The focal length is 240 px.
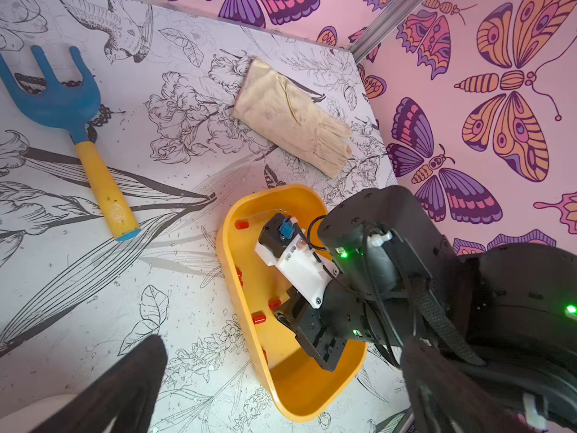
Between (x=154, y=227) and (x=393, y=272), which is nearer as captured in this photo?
(x=393, y=272)

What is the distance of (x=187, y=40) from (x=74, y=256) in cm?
32.0

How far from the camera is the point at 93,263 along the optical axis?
24.5 centimetres

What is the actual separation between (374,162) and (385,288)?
1.462ft

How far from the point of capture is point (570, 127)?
0.413m

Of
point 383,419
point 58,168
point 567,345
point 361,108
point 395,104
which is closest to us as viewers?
point 567,345

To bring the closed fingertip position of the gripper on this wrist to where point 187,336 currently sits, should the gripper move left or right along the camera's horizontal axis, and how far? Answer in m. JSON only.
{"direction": "left", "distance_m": 0.114}

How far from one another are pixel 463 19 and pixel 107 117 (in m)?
0.658

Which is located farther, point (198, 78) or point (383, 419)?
point (383, 419)

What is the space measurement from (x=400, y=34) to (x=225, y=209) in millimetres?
593

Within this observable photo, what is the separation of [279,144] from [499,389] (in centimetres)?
36.8

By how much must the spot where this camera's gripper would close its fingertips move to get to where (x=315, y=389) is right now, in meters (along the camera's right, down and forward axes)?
(0.034, 0.152, 0.208)

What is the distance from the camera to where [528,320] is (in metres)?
0.134

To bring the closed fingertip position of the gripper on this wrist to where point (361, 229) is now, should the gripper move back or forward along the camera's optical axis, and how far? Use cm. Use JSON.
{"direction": "forward", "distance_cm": 7.2}

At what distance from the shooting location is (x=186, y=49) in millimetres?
360

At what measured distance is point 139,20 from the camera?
1.076 feet

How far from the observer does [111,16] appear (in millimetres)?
308

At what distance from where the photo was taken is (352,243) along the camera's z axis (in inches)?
6.78

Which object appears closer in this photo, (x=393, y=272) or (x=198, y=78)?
(x=393, y=272)

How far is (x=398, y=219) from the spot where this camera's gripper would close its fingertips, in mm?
104

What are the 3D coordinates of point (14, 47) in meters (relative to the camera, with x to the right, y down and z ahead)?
(-0.287, -0.166, 0.246)

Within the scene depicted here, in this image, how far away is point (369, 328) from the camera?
8.40 inches

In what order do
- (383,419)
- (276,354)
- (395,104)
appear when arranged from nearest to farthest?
1. (276,354)
2. (383,419)
3. (395,104)

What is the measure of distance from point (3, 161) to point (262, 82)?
1.124 ft

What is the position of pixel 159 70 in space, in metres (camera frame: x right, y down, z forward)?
(-0.178, -0.188, 0.329)

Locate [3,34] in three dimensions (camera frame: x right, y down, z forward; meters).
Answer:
(-0.295, -0.178, 0.243)

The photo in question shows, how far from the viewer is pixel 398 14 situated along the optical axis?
1.832 feet
